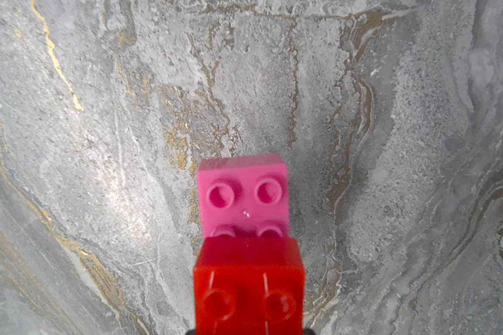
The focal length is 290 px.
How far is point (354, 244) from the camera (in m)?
0.227
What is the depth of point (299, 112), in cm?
19.5
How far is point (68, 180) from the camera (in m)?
0.189
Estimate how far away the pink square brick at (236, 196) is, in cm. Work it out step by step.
Actual span ≈ 2.9 cm
Edge pixels: (198, 198), (288, 195)
Span in pixels = √((288 - 198)² + (198 - 195)²) = 90 px
Distance from the camera = focal length × actual span / span in pixels = 290 × 2.9 / 90 = 9.3 cm
